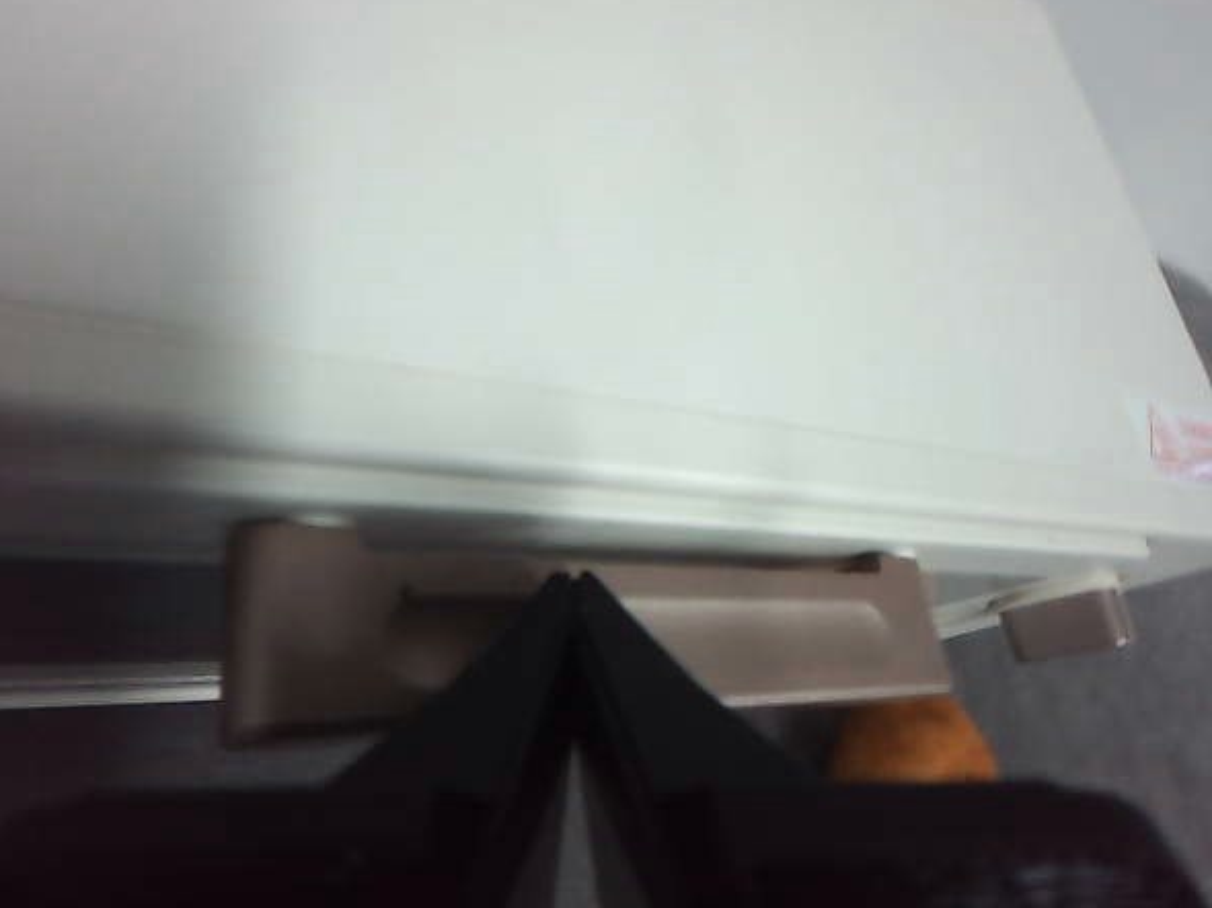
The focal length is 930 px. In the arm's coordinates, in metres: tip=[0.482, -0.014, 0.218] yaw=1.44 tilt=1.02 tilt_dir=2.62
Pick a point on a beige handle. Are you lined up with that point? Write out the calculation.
Beige handle: at (761, 621)
Going straight down, the gripper lands at: (577, 640)
Gap right in the image ≈ 0.038 m
Gap up in the image ≈ 0.011 m
Image right, in the arm's axes = (cos(yaw), sin(yaw)) = (cos(1.44), sin(1.44)) = (0.130, 0.991)
Image up, in the arm's axes = (-sin(yaw), cos(yaw)) = (-0.991, 0.130)
Move = gap right * image right + gap up * image up = 0.038 * (0.130, 0.991) + 0.011 * (-0.991, 0.130) = (-0.006, 0.039) m
Target = tip + move = (0.482, -0.014) + (-0.006, 0.039) = (0.476, 0.025) m
Length of the move = sqrt((-0.006)^2 + 0.039^2) = 0.039 m
Lined up (within 0.02 m)? 0.039 >= 0.02, so no
